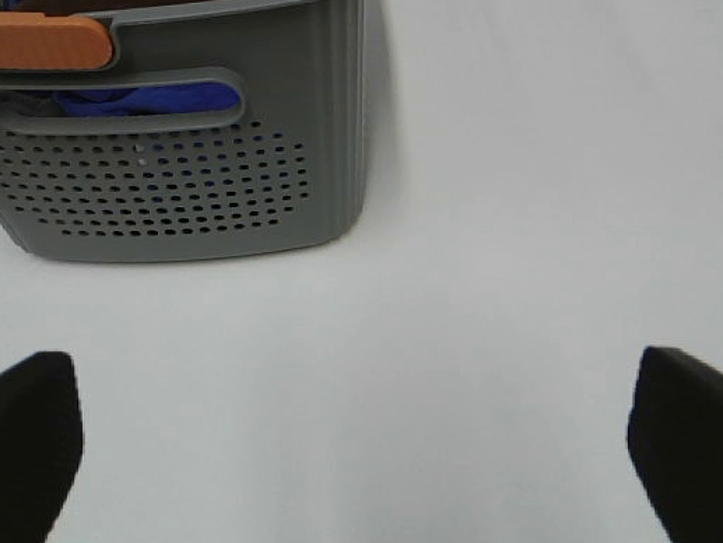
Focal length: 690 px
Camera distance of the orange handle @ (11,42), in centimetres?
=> Estimated at 29cm.
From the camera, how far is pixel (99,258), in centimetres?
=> Around 44cm.
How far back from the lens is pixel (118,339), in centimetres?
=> The camera is 42cm from pixel (118,339).
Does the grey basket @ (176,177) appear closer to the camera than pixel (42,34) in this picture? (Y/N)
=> N
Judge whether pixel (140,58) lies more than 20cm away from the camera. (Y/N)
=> Y
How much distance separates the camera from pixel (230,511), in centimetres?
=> 36cm, roughly.
